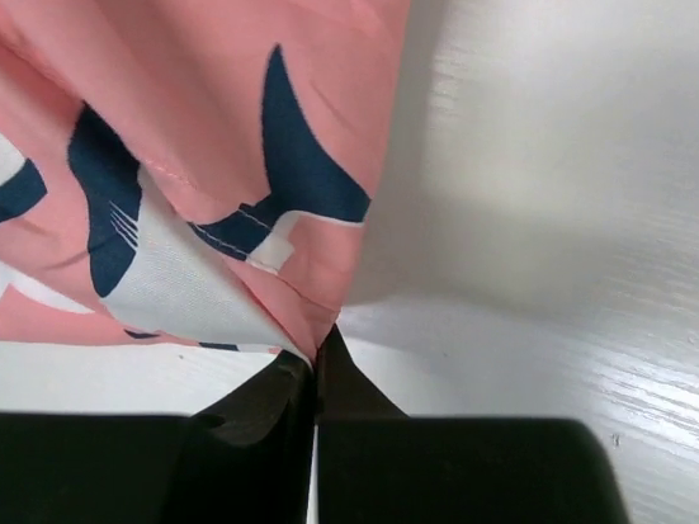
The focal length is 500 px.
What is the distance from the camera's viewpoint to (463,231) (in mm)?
172

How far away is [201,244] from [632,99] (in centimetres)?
13.3

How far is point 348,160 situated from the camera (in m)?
0.14

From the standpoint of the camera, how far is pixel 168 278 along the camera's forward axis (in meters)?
0.14

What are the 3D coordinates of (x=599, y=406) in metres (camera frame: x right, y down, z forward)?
(0.090, 0.052, 0.179)

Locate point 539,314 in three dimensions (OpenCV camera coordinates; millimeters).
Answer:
(66, 18, 174)

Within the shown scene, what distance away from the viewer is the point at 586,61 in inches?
5.86

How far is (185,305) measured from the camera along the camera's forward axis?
0.14 m

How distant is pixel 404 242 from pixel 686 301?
9.4cm

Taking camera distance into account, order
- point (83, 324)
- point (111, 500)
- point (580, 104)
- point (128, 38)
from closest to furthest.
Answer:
point (111, 500) < point (128, 38) < point (580, 104) < point (83, 324)

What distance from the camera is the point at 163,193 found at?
0.13m

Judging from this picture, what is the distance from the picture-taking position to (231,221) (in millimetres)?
134

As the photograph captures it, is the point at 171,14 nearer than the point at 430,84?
Yes

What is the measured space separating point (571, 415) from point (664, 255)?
0.07m

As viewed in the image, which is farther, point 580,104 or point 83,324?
point 83,324

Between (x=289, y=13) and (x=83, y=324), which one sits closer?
(x=289, y=13)

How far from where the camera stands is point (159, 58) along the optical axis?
0.13 metres

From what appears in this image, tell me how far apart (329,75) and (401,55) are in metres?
0.04

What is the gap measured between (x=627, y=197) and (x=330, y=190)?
0.309ft

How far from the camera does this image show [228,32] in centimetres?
13.1

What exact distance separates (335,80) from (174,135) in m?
0.04

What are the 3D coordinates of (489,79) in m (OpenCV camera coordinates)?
(0.044, -0.057, 0.156)

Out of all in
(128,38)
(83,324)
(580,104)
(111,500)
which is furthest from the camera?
(83,324)
